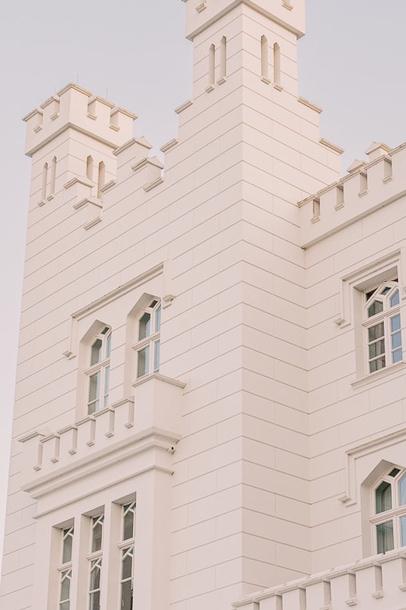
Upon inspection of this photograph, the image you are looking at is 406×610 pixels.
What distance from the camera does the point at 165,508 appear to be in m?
20.9

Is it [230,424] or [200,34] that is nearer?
[230,424]

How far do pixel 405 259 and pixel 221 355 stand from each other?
3157mm

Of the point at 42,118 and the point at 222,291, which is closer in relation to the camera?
the point at 222,291

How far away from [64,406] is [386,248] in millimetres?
6677

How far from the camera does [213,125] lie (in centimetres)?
2311

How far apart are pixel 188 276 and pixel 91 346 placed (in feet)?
10.00

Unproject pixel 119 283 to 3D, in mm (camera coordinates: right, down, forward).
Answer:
(-1422, -382, 23972)

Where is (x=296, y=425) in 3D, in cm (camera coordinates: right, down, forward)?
(144, 184, 2136)

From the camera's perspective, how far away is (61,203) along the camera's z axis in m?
26.3

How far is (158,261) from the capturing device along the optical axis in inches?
917

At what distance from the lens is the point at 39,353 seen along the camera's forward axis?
25.6 metres

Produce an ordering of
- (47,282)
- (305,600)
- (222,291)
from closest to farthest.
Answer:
(305,600) → (222,291) → (47,282)

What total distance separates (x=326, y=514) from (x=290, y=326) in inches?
121

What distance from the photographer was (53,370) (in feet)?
82.1

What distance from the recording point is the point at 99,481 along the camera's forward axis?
72.3 feet

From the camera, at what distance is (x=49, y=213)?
26.6 metres

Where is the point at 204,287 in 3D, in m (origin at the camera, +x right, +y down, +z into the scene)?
(0.02, -0.27, 22.07)

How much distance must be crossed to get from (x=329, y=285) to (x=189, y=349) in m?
2.44

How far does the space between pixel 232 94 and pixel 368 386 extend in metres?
5.56

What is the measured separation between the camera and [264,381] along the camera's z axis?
831 inches

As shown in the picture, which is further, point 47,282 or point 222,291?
point 47,282

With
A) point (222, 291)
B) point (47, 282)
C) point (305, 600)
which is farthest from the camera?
point (47, 282)
